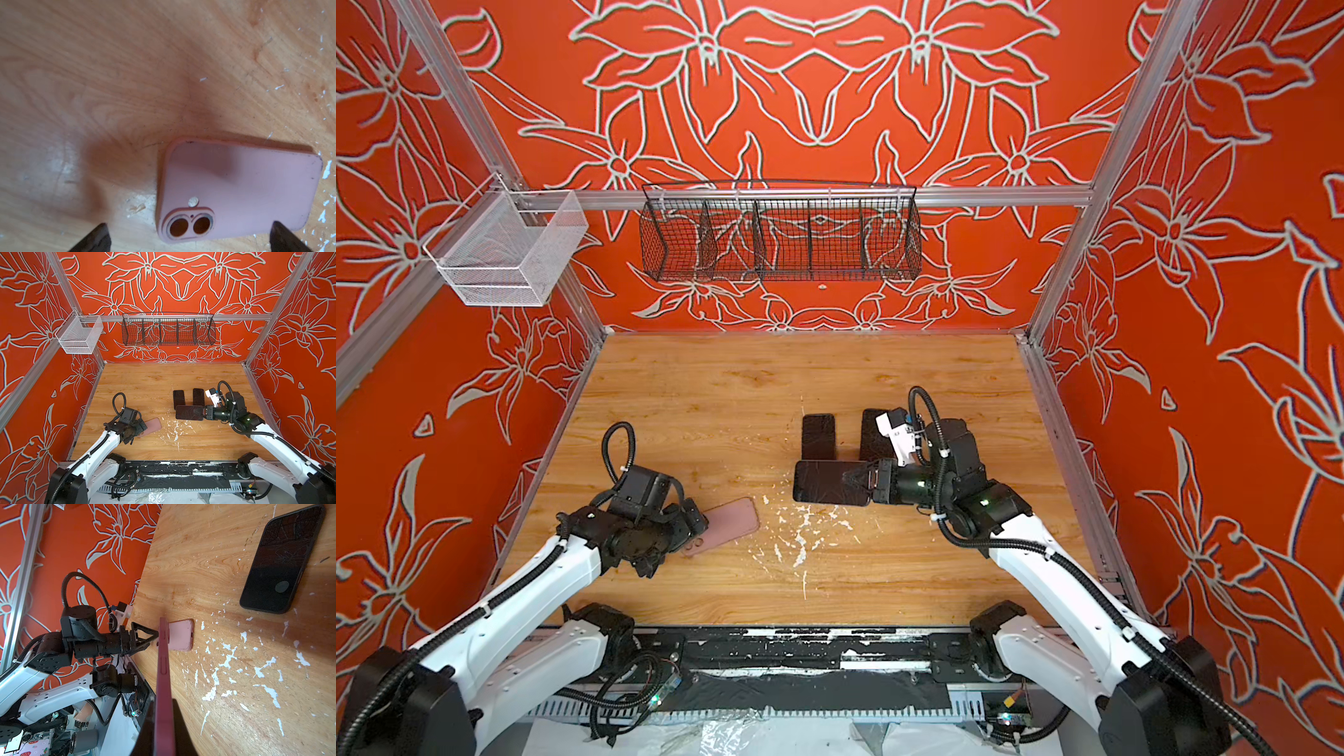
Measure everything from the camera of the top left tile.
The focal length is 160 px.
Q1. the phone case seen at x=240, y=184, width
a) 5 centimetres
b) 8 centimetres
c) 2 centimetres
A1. b)

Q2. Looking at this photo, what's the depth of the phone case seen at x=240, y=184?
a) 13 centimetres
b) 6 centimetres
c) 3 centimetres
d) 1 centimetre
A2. a)

